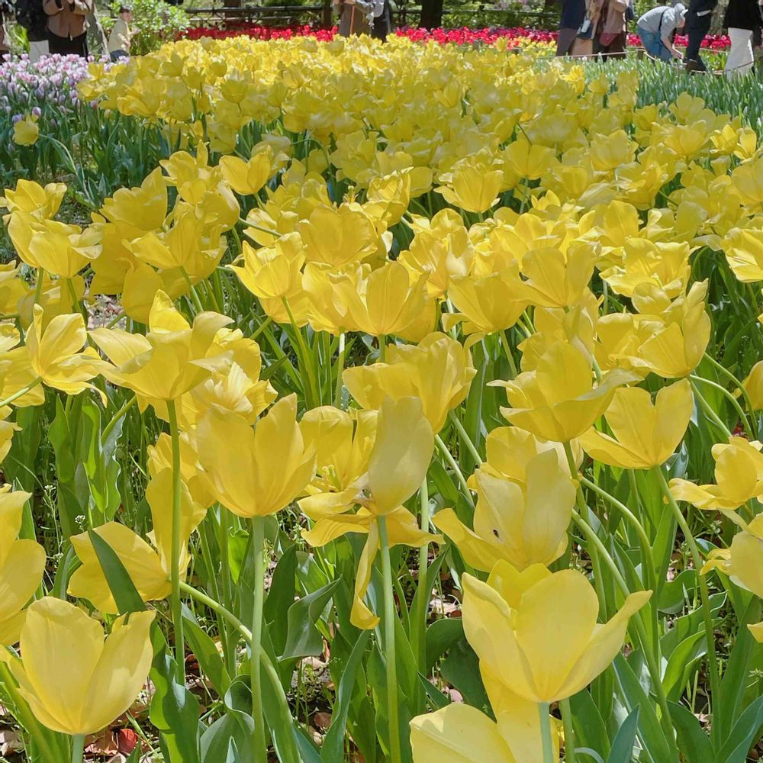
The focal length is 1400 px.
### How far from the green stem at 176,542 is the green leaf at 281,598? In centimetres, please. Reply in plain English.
Close to 9.6 centimetres.

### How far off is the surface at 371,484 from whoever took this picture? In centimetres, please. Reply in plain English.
Around 85.9 centimetres.

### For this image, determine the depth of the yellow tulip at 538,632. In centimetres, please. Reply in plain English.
Looks like 81.6 centimetres.

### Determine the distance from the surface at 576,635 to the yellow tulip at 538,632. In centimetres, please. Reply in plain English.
~2.2 centimetres

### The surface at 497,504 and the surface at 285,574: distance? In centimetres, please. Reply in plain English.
Best guess: 16.5 centimetres.

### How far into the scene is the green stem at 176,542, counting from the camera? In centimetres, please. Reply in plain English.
Its depth is about 88.0 centimetres.

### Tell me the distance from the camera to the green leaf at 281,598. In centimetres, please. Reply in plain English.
Approximately 93.8 centimetres.

